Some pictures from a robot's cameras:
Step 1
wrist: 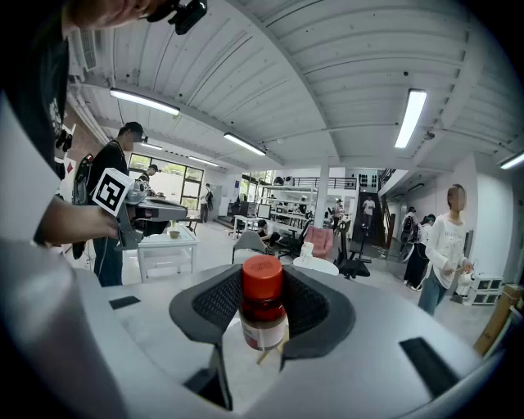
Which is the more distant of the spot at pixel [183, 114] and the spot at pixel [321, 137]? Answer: The spot at pixel [321, 137]
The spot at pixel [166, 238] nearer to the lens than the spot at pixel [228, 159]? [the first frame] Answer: Yes
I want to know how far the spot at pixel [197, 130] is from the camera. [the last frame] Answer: 2.77 metres
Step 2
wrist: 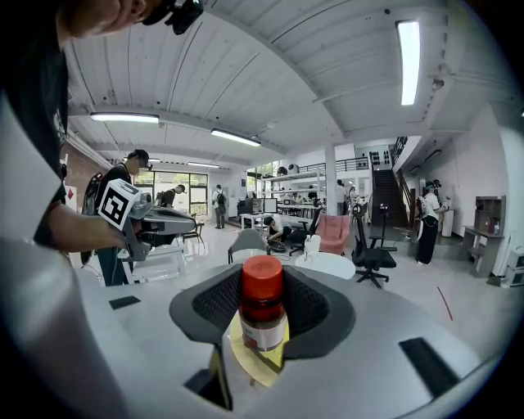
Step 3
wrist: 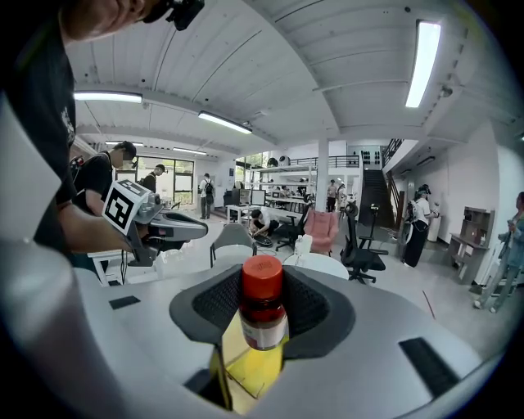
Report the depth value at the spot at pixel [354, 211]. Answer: 1.32 metres
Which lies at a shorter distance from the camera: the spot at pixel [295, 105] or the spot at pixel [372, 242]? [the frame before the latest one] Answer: The spot at pixel [372, 242]
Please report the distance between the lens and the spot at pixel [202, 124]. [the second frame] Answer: 2.18 metres
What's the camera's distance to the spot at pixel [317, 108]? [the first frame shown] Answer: 1.43 metres
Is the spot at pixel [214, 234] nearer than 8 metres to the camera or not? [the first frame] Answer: Yes
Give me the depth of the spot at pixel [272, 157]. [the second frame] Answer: 4.36 metres
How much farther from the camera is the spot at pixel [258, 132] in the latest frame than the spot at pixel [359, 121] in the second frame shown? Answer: 1.21 metres
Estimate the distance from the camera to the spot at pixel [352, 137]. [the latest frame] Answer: 2.30 metres
